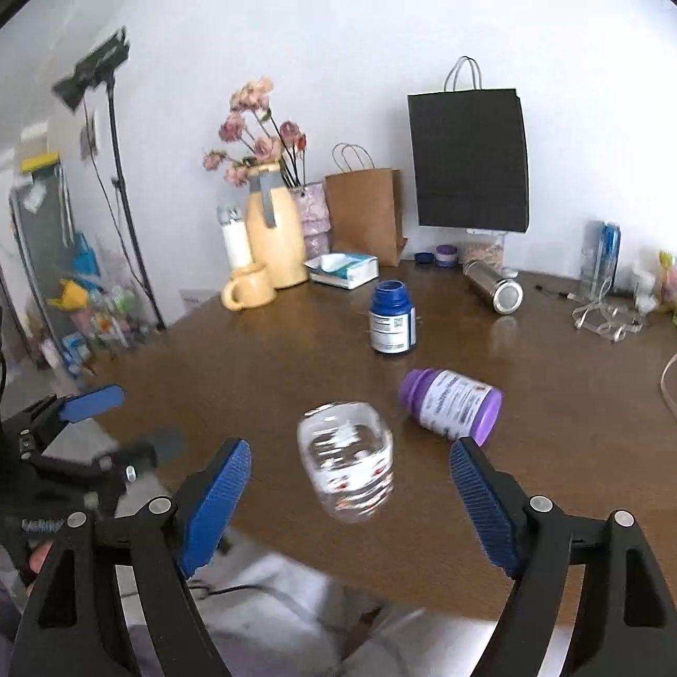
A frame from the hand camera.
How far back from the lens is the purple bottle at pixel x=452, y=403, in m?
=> 0.290
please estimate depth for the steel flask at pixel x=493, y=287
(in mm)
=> 530
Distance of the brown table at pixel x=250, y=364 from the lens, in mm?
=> 491
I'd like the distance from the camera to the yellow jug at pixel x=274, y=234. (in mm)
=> 700
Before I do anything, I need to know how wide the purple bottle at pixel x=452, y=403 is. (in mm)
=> 64
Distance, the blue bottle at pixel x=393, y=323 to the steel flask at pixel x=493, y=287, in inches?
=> 9.2
